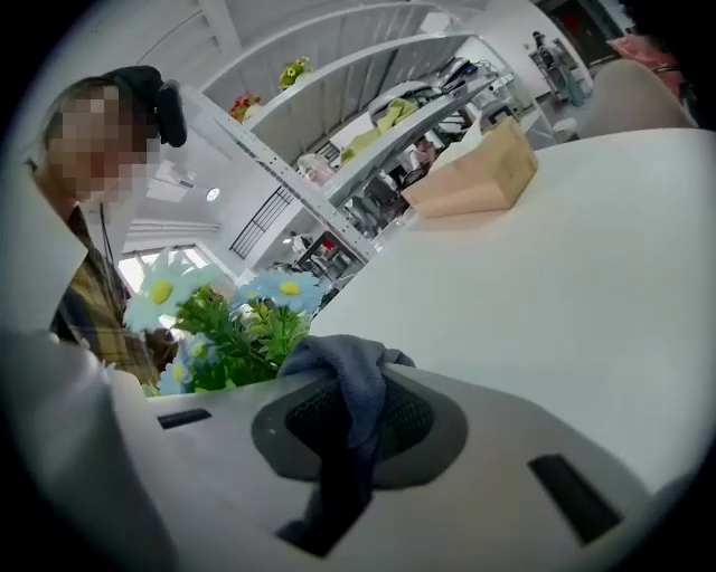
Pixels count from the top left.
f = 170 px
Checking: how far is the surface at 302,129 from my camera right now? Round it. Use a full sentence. Looking through the camera, the surface at 302,129 is about 73 cm away.
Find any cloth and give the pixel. 356,374
